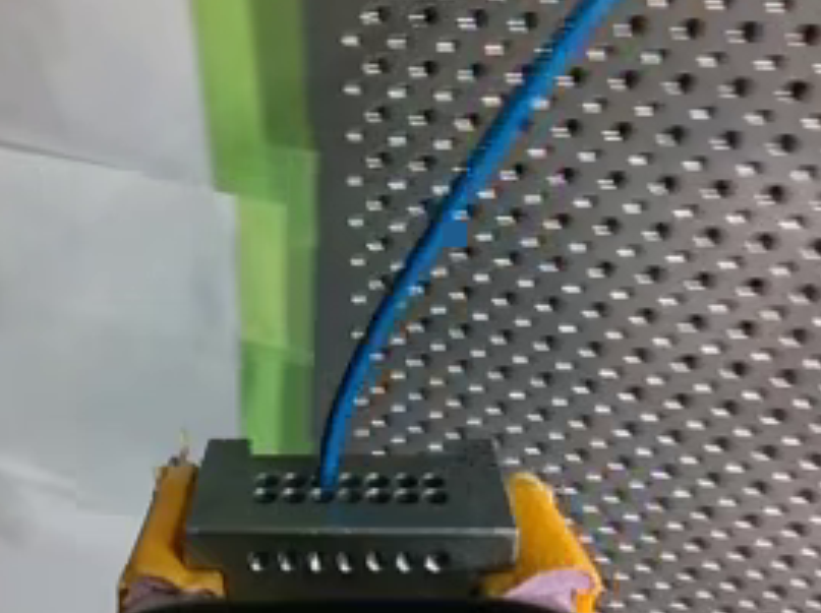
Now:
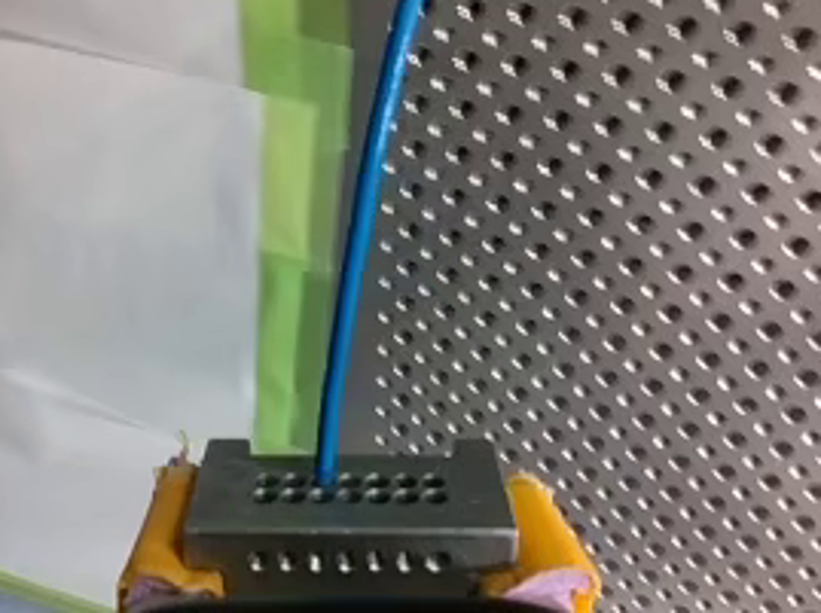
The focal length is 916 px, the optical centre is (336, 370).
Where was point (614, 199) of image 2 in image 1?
[575, 286]
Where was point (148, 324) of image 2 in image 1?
[129, 411]
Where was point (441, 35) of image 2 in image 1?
[397, 141]
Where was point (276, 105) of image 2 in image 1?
[246, 205]
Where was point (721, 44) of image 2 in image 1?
[666, 143]
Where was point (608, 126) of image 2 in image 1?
[565, 219]
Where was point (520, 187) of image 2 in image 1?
[481, 278]
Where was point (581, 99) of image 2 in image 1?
[537, 194]
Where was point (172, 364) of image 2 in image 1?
[154, 449]
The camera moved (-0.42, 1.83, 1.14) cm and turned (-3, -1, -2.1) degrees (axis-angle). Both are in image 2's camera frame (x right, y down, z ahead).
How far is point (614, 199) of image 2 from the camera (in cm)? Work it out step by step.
Same point in image 1: (575, 286)
Lens distortion: small
Corrected for the turn = (575, 286) rotated by (3, 1, 2.1) degrees = (597, 246)
Disparity in y = 246 − 199 = 47 px
Pixels from centre = 246 − 370 = -124 px
Depth = (focal length × move down − pixels from centre × move ahead) / disparity = (916 × 1.83 − (-124) × 1.14) / 47 = (1676.28 − (-141.36)) / 47 = 1817.64 / 47 = 38.7 cm
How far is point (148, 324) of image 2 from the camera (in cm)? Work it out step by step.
Same point in image 1: (129, 411)
Lens distortion: small
Corrected for the turn = (129, 411) rotated by (3, 1, 2.1) degrees = (145, 356)
Disparity in y = 356 − 324 = 32 px
Pixels from centre = 356 − 370 = -14 px
Depth = (focal length × move down − pixels from centre × move ahead) / disparity = (916 × 1.83 − (-14) × 1.14) / 32 = (1676.28 − (-15.96)) / 32 = 1692.24 / 32 = 52.9 cm
